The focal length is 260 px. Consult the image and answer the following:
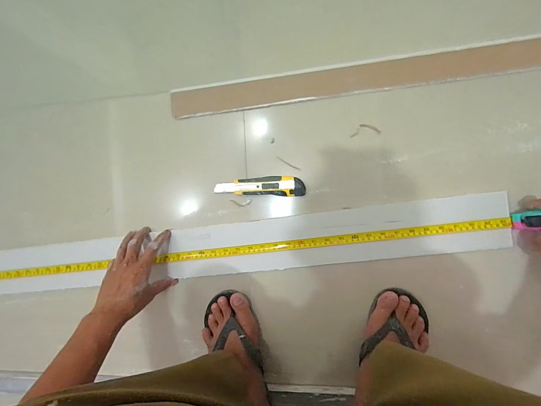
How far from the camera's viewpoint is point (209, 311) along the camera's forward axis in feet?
1.72

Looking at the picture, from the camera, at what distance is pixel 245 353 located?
0.47 metres

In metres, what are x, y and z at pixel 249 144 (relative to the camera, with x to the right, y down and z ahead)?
(-0.042, -0.118, 0.521)

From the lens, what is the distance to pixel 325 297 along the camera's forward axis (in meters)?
0.51

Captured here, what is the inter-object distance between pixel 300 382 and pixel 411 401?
285mm

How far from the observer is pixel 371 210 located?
490 mm

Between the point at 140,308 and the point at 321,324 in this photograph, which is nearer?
the point at 140,308

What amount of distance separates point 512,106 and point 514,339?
1.360ft

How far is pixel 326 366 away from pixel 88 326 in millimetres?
420

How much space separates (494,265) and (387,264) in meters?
0.19

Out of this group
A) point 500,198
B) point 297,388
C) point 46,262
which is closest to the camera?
point 500,198

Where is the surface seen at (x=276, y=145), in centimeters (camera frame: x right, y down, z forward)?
(1.2, -11.2, 51.4)

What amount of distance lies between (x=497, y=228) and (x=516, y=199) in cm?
6.6

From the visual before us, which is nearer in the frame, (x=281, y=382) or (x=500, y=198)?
(x=500, y=198)

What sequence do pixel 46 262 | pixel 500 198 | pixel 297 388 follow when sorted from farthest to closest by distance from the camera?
pixel 46 262, pixel 297 388, pixel 500 198

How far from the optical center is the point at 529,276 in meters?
0.47

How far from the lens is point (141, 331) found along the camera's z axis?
1.830 feet

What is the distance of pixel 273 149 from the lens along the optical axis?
0.52m

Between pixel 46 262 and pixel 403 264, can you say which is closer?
pixel 403 264

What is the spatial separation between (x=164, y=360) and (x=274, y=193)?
0.42 m

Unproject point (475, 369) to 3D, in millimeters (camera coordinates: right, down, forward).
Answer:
(362, 295, 461)

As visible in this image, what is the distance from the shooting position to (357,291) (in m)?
0.50

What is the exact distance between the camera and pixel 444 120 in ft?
1.53
